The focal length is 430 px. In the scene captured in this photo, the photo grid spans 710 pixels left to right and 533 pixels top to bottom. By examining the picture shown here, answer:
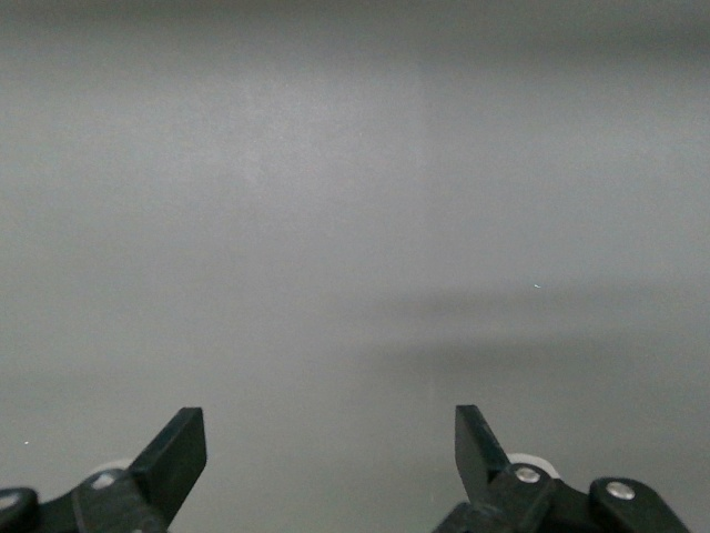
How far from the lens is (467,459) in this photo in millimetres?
134

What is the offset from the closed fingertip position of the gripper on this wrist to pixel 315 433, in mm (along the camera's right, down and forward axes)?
(-48, 157, 417)

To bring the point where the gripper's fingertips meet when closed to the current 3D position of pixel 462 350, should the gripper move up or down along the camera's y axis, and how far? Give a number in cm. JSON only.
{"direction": "down", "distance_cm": 4.0}

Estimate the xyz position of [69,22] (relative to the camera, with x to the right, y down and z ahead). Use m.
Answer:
(-0.338, -0.290, 0.499)

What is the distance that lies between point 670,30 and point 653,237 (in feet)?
0.773

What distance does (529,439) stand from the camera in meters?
0.576

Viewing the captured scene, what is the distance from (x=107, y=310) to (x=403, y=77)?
475 millimetres

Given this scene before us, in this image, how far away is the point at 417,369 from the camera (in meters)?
0.562

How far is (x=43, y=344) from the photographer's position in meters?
0.567

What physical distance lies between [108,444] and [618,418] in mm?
695

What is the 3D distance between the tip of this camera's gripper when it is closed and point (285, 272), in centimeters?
39.3

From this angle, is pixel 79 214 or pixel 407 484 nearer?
pixel 79 214

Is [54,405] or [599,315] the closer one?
[599,315]

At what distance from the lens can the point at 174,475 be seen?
0.127 meters

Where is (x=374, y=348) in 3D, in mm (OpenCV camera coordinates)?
(21, 99, 558)

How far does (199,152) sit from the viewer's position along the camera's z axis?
1.708 feet

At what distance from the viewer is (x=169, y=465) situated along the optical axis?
12.3 cm

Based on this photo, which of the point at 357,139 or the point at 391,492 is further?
the point at 391,492

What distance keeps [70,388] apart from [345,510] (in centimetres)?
41.3

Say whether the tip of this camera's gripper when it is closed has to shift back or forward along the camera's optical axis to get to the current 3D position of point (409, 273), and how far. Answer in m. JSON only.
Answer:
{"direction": "forward", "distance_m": 0.377}

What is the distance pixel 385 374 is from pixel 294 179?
275 mm

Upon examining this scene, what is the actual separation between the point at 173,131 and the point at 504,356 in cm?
50.1

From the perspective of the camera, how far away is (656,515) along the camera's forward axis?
0.089 metres

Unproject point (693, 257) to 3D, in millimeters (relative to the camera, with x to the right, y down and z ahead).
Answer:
(418, -18, 530)

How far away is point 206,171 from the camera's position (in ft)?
1.720
